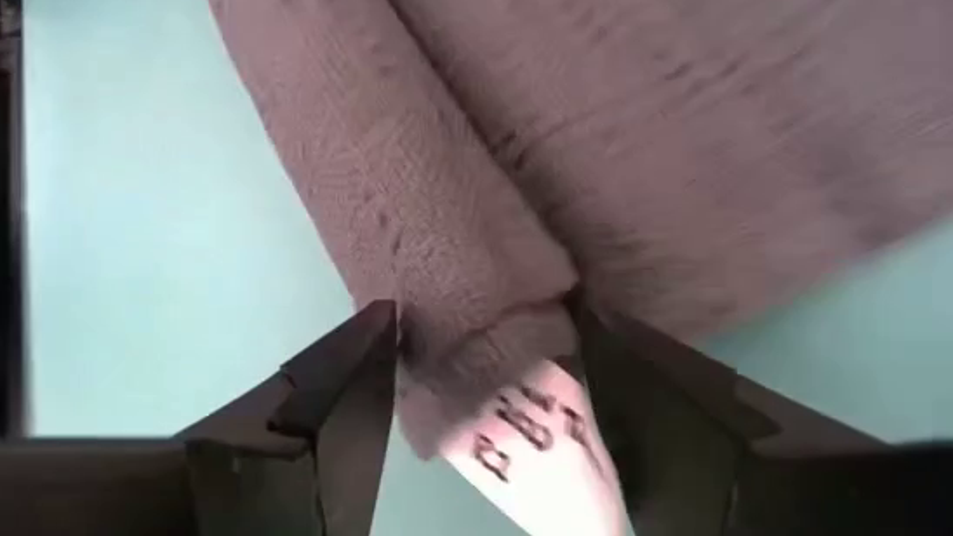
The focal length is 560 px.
Question: Find: distance between gripper tips and the cloth at [712, 79]. Give it in cm. No need to be exact.
Answer: 7 cm

